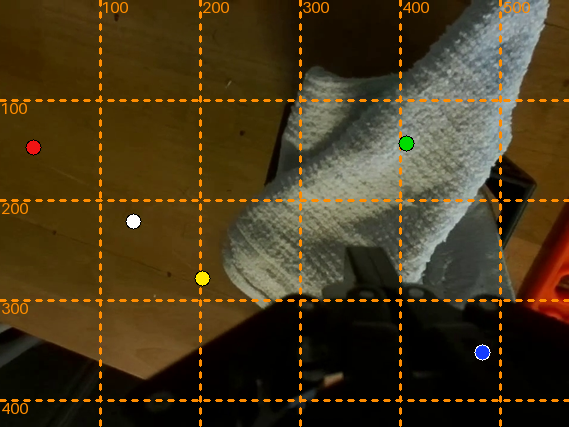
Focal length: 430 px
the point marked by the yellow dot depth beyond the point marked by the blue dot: 352 millimetres
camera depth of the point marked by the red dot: 440 millimetres
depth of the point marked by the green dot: 188 millimetres
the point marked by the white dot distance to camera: 443 millimetres
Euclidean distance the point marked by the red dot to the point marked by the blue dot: 465 millimetres
